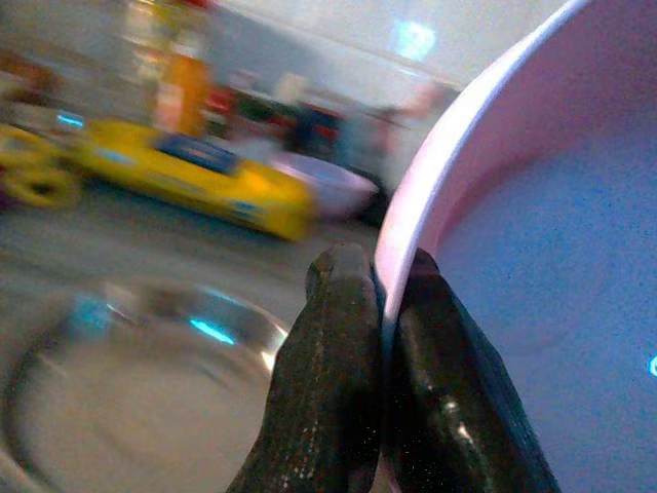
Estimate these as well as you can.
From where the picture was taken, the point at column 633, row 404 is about 14.0cm away.
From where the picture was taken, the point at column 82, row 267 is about 31.8cm away.
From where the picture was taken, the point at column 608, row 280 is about 13.8cm away.
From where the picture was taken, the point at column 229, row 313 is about 27.7cm away.
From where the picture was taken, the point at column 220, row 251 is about 40.7cm away.
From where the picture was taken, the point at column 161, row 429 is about 20.3cm away.
